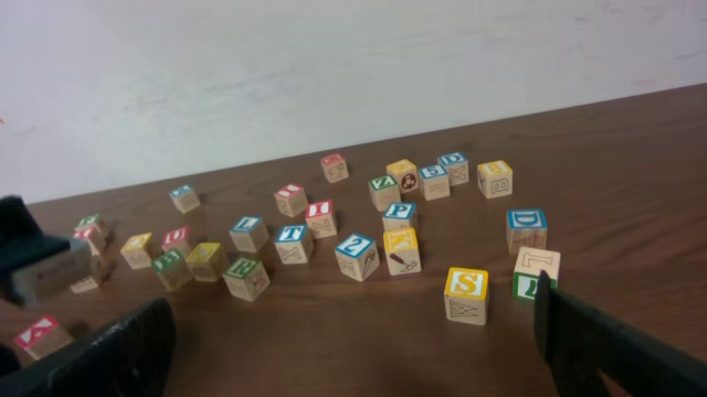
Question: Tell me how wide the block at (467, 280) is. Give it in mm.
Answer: Around 31 mm, I'd say.

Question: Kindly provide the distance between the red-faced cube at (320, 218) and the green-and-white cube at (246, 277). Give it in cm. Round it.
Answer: ~10 cm

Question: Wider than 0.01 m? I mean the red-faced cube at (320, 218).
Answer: Yes

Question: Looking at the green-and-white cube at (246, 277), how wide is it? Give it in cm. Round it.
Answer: Best guess: 4 cm.

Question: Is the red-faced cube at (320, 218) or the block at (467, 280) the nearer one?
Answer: Should be the block.

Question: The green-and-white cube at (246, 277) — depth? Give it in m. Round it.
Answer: 0.34 m or so.

